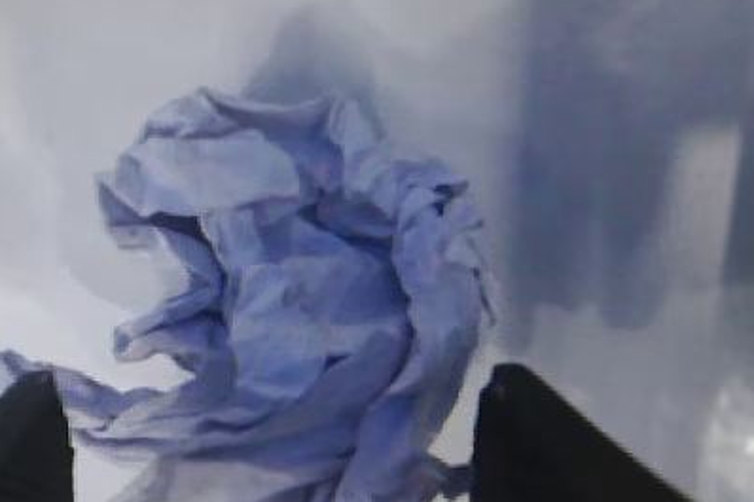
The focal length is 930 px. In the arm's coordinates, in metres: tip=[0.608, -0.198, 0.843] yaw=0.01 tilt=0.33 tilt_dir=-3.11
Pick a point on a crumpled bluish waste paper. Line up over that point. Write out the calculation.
Crumpled bluish waste paper: at (298, 340)
Where the gripper would land: (263, 394)
Offset right in the image: about 0.004 m
Offset up in the image: about 0.010 m
Image right, in the arm's axes = (cos(yaw), sin(yaw)) = (cos(0.01), sin(0.01)) = (1.000, 0.010)
Image up, in the arm's axes = (-sin(yaw), cos(yaw)) = (-0.010, 1.000)
Move = offset right * image right + offset up * image up = 0.004 * (1.000, 0.010) + 0.010 * (-0.010, 1.000) = (0.004, 0.010) m
Target = tip + move = (0.608, -0.198) + (0.004, 0.010) = (0.612, -0.188) m
Distance to move = sqrt(0.004^2 + 0.010^2) = 0.011 m
Lined up before the move (within 0.02 m)? 0.011 < 0.02, so yes
